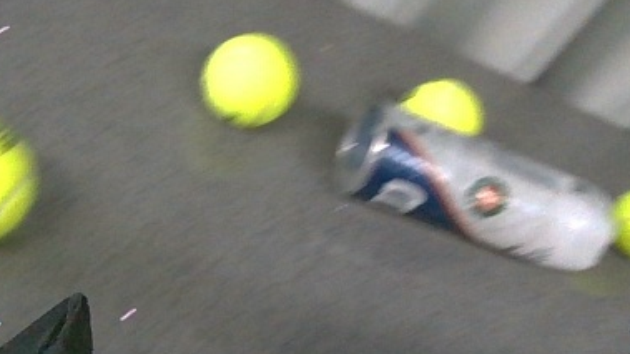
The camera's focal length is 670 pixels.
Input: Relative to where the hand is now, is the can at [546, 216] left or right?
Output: Right, as far as I can tell.
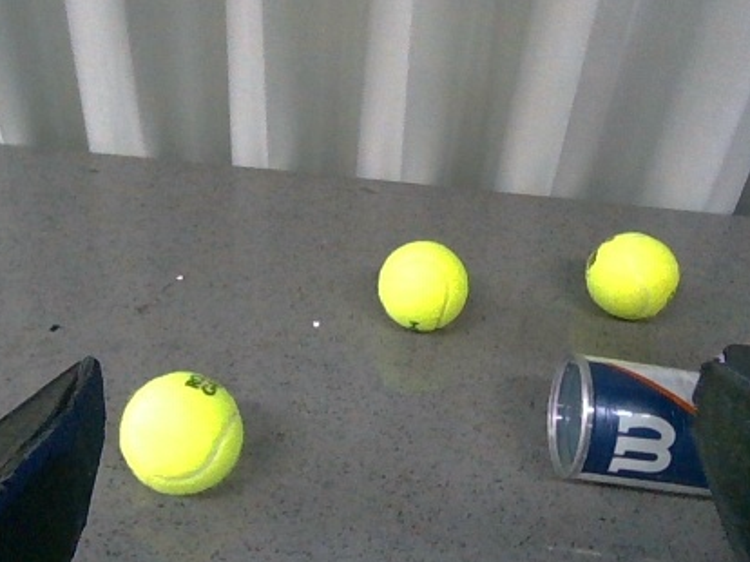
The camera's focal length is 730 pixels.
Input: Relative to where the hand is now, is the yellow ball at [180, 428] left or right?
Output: Left, as far as I can tell.
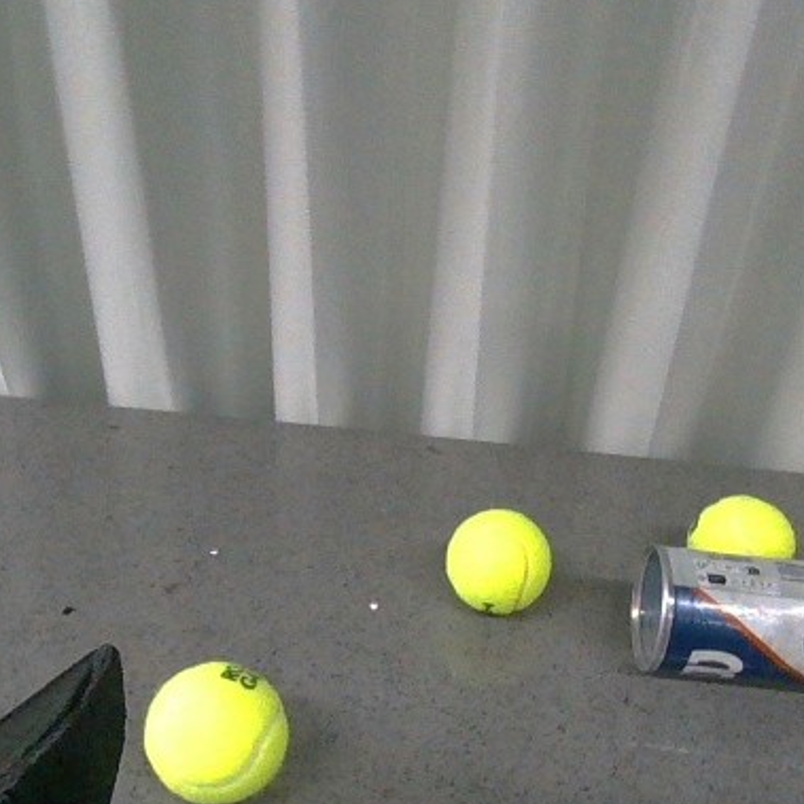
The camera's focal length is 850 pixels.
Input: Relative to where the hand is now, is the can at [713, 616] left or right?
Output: Right, as far as I can tell.
